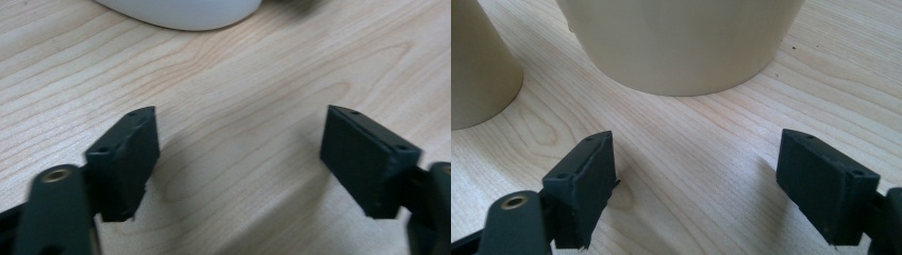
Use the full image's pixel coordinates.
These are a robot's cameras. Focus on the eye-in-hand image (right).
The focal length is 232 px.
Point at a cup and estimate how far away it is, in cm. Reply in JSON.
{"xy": [476, 69], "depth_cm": 10.4}
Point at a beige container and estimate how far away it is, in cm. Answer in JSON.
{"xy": [679, 44], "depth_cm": 9.4}
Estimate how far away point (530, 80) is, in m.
0.13
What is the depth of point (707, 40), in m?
0.09
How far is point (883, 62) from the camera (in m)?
0.14
